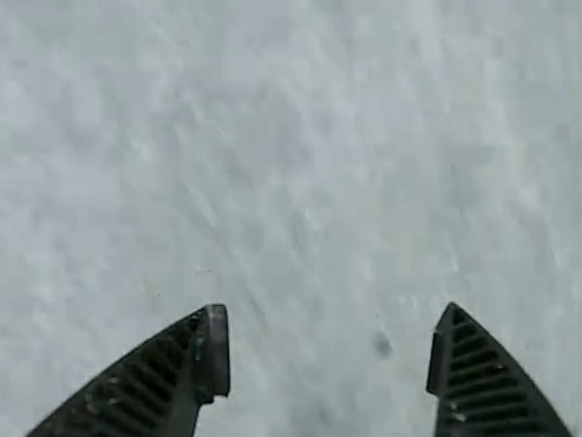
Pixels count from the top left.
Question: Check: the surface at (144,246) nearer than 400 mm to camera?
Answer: Yep

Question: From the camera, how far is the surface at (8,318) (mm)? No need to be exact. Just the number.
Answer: 217

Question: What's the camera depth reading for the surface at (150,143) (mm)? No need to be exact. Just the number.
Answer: 237

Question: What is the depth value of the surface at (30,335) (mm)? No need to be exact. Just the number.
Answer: 215

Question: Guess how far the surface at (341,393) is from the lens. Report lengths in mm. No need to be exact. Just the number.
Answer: 206

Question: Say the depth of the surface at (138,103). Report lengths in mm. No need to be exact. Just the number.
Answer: 239

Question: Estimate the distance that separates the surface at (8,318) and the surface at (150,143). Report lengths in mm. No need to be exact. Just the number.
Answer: 83

